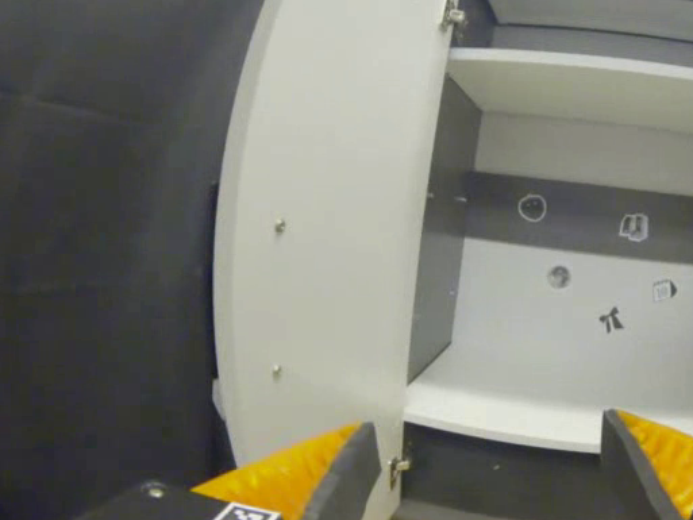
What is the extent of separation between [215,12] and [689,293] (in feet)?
4.086

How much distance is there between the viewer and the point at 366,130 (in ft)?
1.010

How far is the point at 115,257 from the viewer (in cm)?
83.8

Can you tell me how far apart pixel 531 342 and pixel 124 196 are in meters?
0.858

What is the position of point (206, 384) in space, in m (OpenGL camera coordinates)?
(-0.383, -0.363, -1.045)

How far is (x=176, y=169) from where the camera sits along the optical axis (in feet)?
3.074

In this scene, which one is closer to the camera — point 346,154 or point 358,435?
point 358,435

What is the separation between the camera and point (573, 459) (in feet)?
1.979

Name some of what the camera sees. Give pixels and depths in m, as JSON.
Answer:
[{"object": "cabinet", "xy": [622, 254], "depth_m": 0.561}]

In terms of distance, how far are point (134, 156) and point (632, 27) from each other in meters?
0.985

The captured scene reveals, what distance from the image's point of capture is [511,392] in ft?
1.722

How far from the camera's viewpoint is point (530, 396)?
513 mm

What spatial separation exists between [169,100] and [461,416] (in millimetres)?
915

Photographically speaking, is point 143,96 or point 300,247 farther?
point 143,96

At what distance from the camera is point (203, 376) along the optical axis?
1.038 metres

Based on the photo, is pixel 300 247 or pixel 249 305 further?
pixel 300 247

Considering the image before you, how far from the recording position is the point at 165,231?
36.92 inches

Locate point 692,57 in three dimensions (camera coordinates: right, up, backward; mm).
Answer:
(523, 361, -441)
